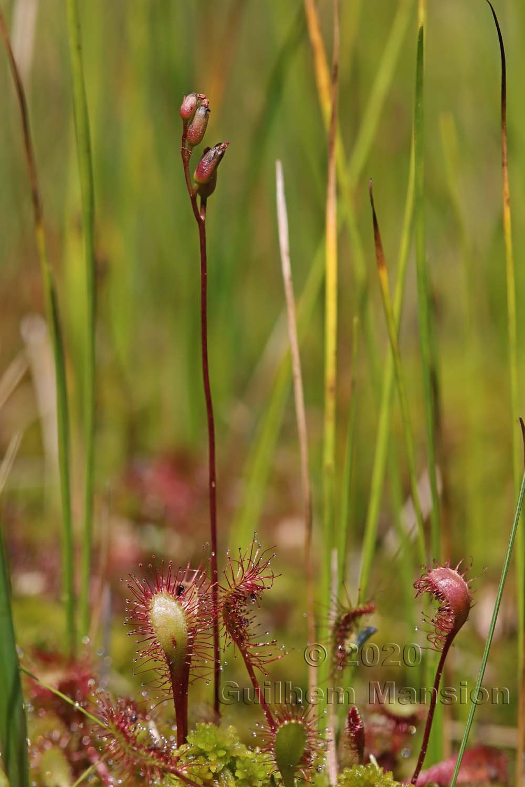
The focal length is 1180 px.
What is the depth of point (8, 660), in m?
0.145
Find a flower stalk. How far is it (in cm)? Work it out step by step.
Pixel: (204, 187)
Opposite edges: (199, 97), (218, 711)
Apparent span = √((218 − 199)² + (711 − 97)²) = 614 px
Real span ≈ 7.8 cm
Depth = focal length × real span / apparent span = 1180 × 7.8 / 614 = 15.0 cm
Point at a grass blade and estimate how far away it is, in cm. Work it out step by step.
Pixel: (299, 405)
Opposite edges: (279, 161), (311, 689)
Apparent span = √((311 − 279)² + (689 − 161)²) = 529 px
Real span ≈ 8.2 cm
Depth = focal length × real span / apparent span = 1180 × 8.2 / 529 = 18.3 cm
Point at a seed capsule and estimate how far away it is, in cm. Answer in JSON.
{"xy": [209, 168], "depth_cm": 14.7}
